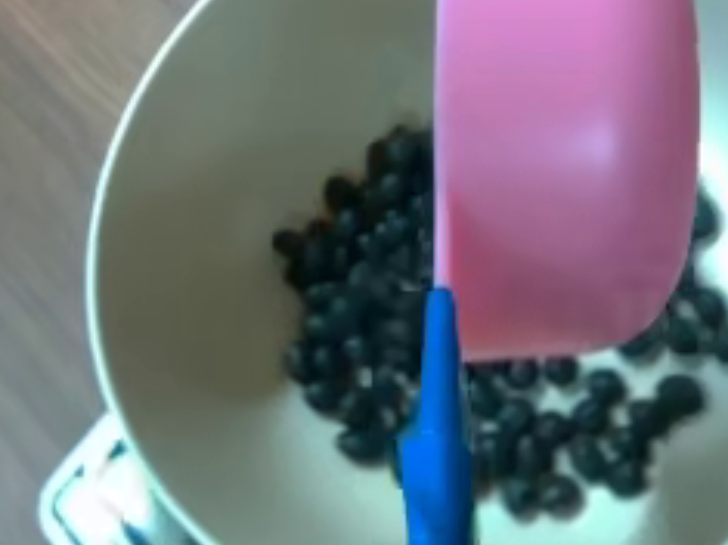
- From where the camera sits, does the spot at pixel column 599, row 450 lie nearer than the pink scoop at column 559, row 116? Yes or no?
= No
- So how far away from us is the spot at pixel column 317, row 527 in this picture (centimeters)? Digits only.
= 22.4
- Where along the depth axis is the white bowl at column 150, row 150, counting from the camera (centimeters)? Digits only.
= 23.8
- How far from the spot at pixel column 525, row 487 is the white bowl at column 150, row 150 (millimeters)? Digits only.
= 118
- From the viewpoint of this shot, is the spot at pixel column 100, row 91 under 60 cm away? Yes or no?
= Yes
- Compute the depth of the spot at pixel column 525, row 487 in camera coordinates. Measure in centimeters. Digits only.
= 23.4
